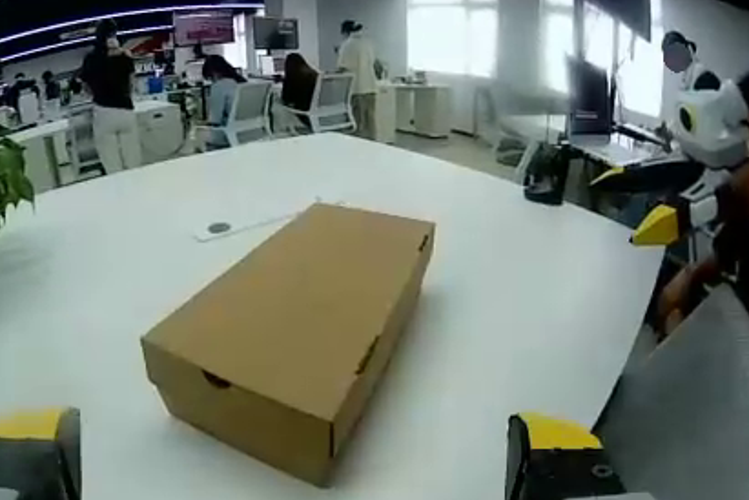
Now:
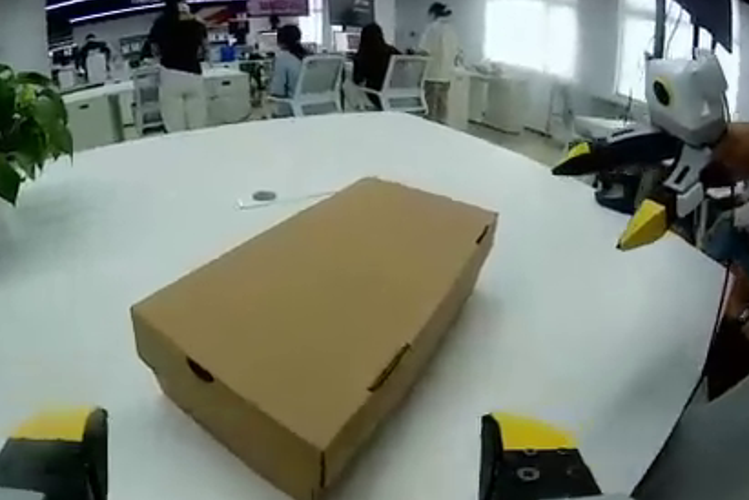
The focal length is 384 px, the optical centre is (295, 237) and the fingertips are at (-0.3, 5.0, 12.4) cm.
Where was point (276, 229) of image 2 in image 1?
[248, 257]
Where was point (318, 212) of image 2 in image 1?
[281, 239]
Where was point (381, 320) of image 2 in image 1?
[353, 320]
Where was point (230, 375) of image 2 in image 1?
[242, 378]
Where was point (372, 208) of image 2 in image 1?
[331, 232]
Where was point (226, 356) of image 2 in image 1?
[236, 364]
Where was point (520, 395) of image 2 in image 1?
[474, 371]
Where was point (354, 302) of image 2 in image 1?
[328, 309]
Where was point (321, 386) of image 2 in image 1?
[317, 376]
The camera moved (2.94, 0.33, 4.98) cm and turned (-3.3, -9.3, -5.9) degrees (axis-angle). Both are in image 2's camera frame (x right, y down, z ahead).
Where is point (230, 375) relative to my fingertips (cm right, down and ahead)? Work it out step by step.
In image 1: (242, 378)
Lens distortion: small
Without the rotation = (242, 378) rotated by (3.3, 9.3, 5.9) degrees = (292, 349)
Shift in x = 292 - 230 = 62 px
Pixels from centre = 292 - 295 = -3 px
Depth = (focal length * move right - pixels from centre * move ahead) / shift = (384 * 2.94 - (-3) * 4.98) / 62 = (1128.96 - (-14.94)) / 62 = 1143.9 / 62 = 18.5 cm
Right of the camera ~ -3.3 cm
Down from the camera ~ 7.0 cm
Offset = (right, down, depth) - fingertips = (-3.3, 7.0, 18.5) - (-0.3, 5.0, 12.4) = (-3.0, 2.0, 6.1) cm
Between the fingers? no
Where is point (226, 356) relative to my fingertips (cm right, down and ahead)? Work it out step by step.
In image 1: (236, 364)
Lens distortion: small
Without the rotation = (236, 364) rotated by (3.3, 9.3, 5.9) degrees = (288, 335)
Shift in x = 288 - 226 = 62 px
Pixels from centre = 288 - 295 = -7 px
Depth = (focal length * move right - pixels from centre * move ahead) / shift = (384 * 2.94 - (-7) * 4.98) / 62 = (1128.96 - (-34.86)) / 62 = 1163.82 / 62 = 18.8 cm
Right of the camera ~ -3.5 cm
Down from the camera ~ 6.1 cm
Offset = (right, down, depth) - fingertips = (-3.5, 6.1, 18.8) - (-0.3, 5.0, 12.4) = (-3.2, 1.1, 6.4) cm
Between the fingers? no
